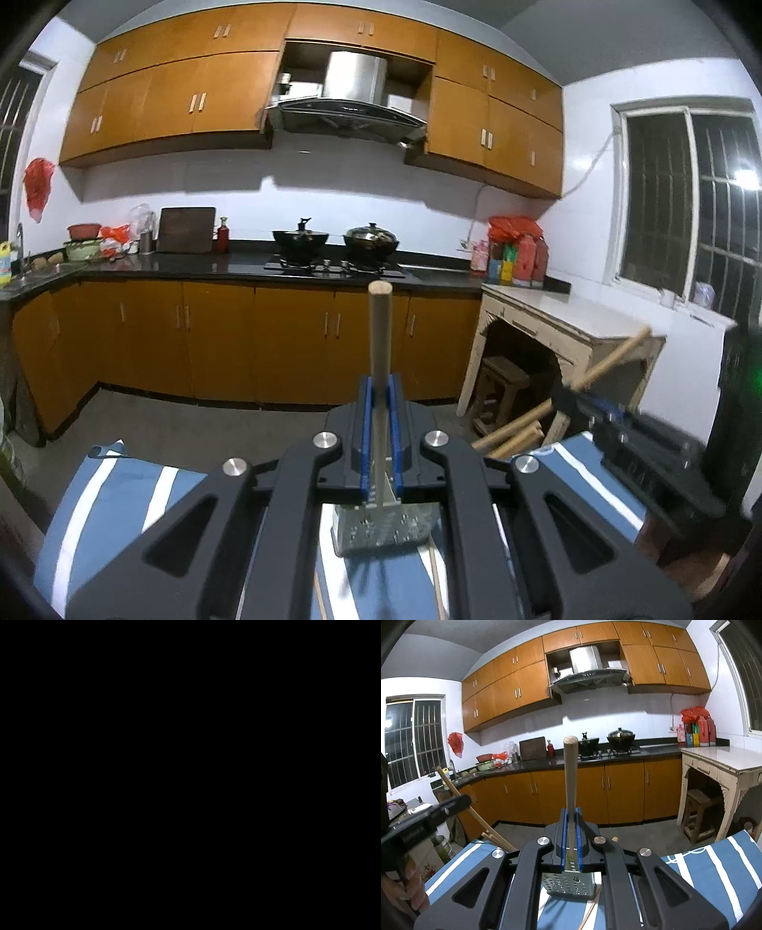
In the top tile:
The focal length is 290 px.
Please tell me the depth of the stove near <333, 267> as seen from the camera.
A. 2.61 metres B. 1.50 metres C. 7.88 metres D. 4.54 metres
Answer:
B
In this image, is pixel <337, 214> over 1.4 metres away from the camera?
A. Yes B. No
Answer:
A
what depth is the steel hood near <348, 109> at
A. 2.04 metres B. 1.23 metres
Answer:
B
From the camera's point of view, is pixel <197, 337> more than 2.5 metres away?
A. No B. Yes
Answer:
A
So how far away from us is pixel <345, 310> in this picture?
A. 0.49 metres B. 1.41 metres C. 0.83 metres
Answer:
B
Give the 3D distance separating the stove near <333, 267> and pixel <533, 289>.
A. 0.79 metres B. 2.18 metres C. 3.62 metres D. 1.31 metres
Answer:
D
